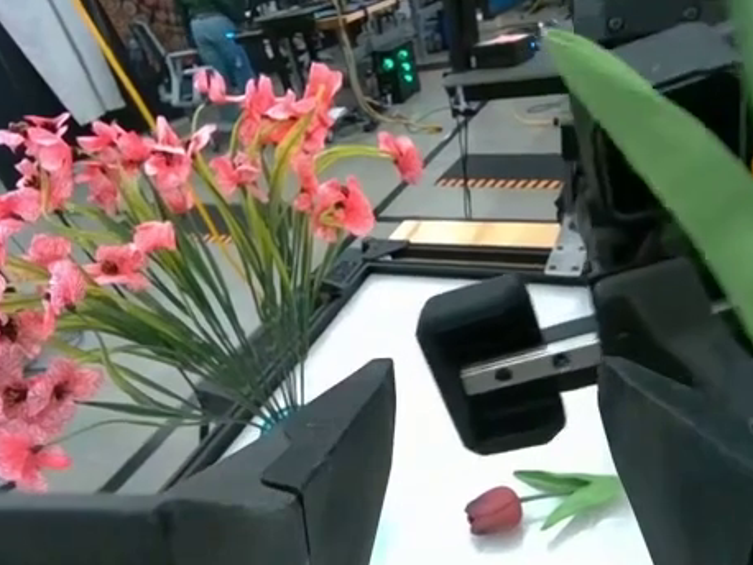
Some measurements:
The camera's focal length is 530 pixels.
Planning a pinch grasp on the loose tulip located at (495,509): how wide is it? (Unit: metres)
0.047 m
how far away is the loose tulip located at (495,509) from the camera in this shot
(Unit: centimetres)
44.5 cm
